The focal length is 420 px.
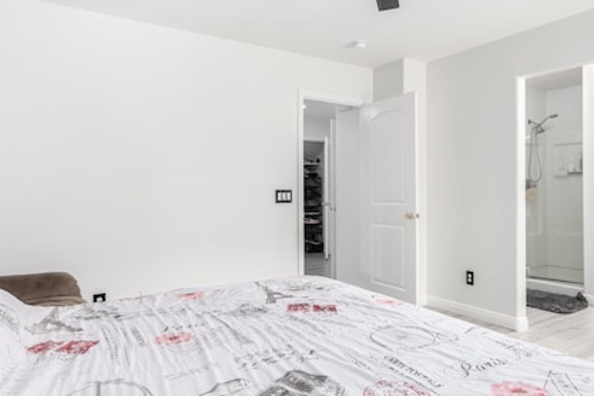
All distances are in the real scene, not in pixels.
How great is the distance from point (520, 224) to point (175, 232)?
8.99 feet

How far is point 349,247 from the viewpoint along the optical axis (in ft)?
15.7

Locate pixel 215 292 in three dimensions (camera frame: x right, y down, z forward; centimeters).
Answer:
(-39, 46, 207)

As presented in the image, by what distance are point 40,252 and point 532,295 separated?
15.2 ft

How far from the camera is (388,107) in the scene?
12.7 feet

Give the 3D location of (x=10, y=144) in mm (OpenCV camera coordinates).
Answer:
(-1795, -339, 2659)

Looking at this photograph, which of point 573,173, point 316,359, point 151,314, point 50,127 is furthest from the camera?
point 573,173

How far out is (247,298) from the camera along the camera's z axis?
6.43 feet

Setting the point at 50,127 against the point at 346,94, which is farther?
the point at 346,94

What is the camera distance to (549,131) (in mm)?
5241

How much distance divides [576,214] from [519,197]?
7.48 feet

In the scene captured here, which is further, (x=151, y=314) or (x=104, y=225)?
(x=104, y=225)

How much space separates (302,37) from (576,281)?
4.27 metres

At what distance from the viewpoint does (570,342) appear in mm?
3154

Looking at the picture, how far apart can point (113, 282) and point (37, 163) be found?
36.9 inches

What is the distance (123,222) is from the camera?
3011 millimetres

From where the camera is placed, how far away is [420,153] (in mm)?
4126

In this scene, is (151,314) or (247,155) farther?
(247,155)

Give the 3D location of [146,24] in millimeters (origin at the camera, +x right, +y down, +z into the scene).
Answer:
(-1113, -1282, 3071)

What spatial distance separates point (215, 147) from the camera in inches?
132

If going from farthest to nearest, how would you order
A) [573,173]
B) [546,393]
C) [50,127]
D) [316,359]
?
1. [573,173]
2. [50,127]
3. [316,359]
4. [546,393]

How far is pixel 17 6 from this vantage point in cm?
265

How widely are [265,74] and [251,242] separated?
144cm
